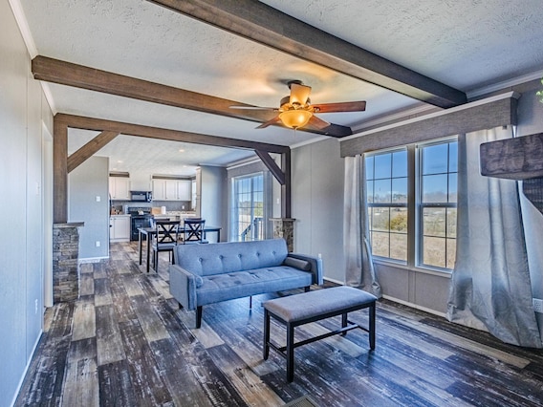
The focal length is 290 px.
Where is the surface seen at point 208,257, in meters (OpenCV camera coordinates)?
(-0.78, 0.67, 3.56)

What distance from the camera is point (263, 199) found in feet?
22.5

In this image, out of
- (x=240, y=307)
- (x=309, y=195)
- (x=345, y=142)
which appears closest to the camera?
(x=240, y=307)

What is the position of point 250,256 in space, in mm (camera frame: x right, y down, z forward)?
(-286, 718, 3924)

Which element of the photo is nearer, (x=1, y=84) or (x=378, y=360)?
(x=1, y=84)

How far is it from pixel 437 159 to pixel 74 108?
15.1 ft

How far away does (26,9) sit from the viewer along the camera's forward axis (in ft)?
5.89

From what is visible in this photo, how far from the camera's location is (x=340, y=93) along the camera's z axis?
3228mm

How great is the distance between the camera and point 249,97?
10.9 ft

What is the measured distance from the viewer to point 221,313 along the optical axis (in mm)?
3439

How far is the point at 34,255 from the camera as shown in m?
2.43

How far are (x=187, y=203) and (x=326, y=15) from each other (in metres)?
10.5

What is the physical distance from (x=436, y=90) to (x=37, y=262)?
4093 millimetres

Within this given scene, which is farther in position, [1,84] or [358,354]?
[358,354]

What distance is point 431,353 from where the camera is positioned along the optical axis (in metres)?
2.61

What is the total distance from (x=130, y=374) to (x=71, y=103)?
313cm

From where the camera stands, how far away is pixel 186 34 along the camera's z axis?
2.09m

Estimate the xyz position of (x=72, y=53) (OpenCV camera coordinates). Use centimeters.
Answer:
(-165, -124, 233)

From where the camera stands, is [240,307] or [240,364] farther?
[240,307]

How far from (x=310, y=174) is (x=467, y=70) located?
2.99 metres

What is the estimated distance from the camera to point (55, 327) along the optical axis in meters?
2.92

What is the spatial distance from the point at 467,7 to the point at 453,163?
2006 millimetres

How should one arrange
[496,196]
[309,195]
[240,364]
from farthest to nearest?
[309,195] → [496,196] → [240,364]
